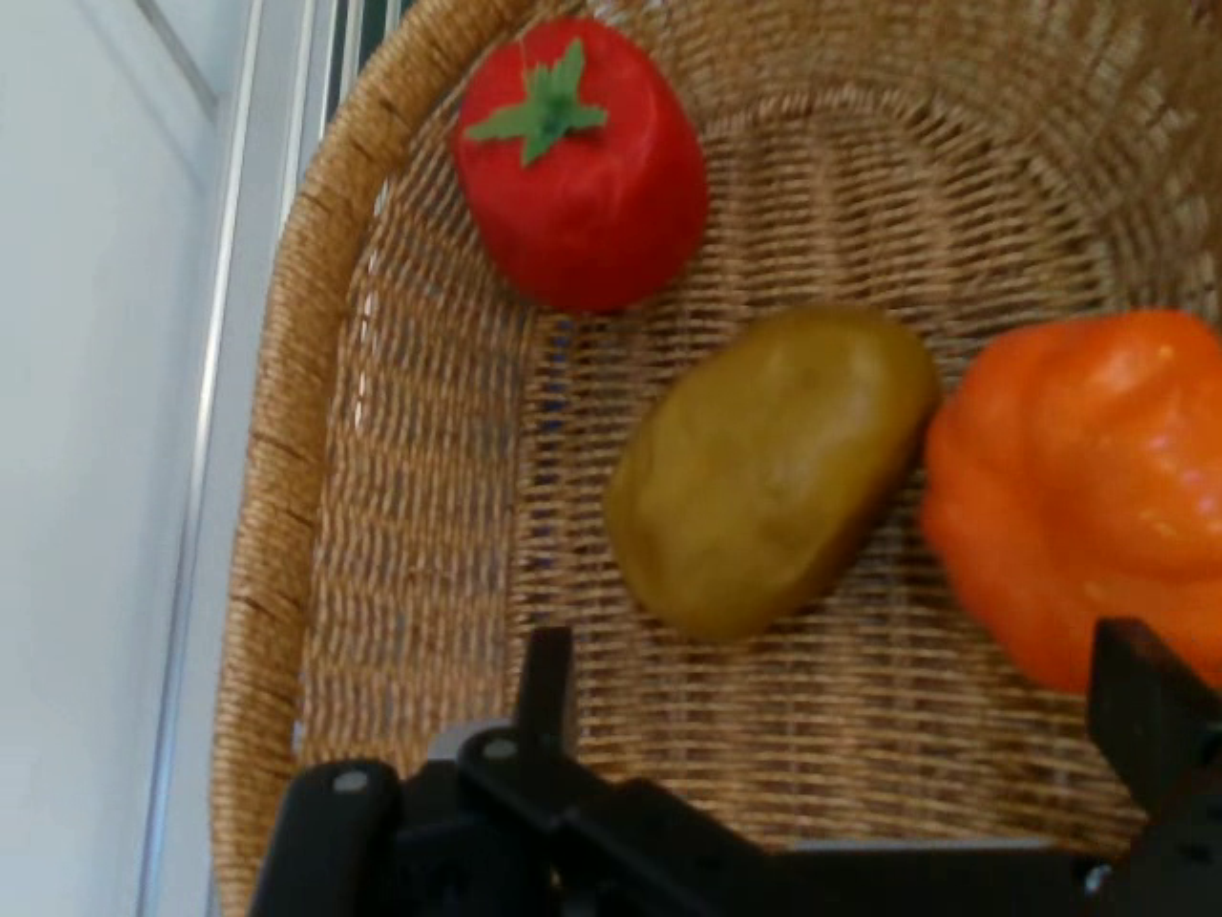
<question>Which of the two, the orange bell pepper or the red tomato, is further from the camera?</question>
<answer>The red tomato.</answer>
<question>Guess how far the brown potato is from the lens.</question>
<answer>263 mm.</answer>
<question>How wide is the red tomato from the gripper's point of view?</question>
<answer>63 mm.</answer>
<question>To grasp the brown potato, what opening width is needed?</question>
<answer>58 mm.</answer>
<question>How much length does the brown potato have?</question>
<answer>87 mm.</answer>
